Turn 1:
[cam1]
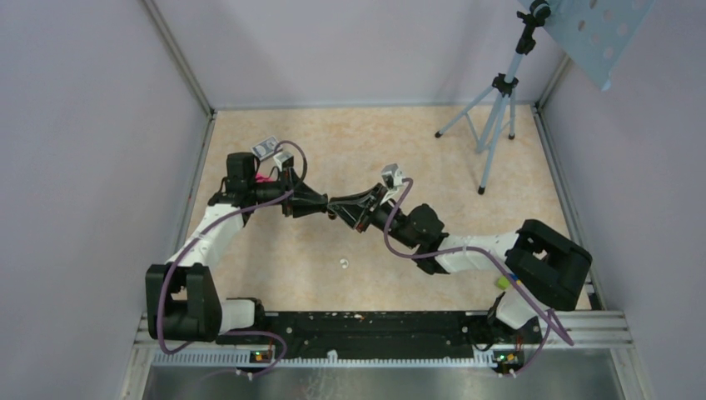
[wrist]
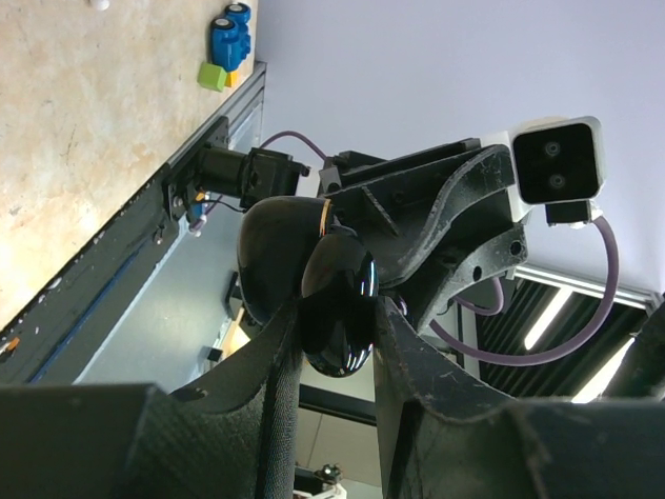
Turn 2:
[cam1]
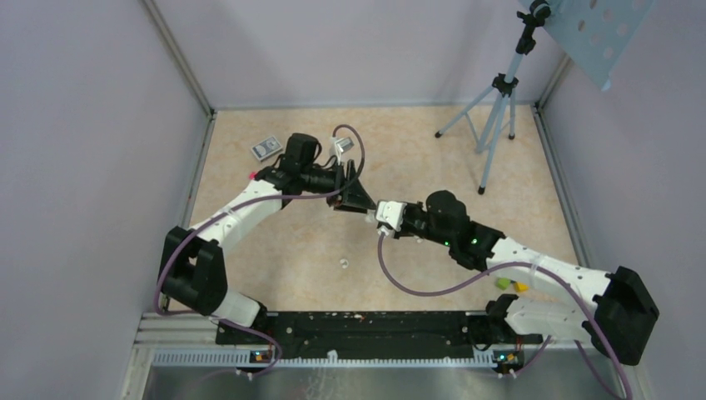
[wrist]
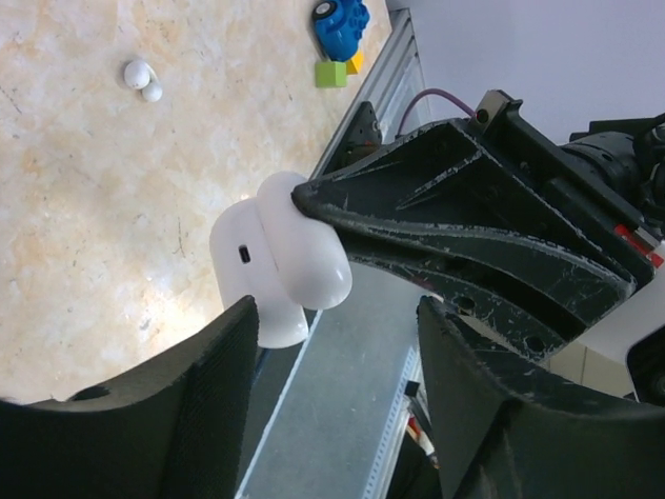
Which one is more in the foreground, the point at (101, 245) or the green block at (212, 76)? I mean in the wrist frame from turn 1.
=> point at (101, 245)
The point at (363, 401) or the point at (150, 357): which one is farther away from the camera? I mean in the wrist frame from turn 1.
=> point at (363, 401)
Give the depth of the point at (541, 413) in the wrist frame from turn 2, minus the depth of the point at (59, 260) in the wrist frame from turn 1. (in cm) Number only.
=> -31.1
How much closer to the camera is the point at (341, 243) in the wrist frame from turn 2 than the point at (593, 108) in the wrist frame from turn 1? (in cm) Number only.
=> 60.0
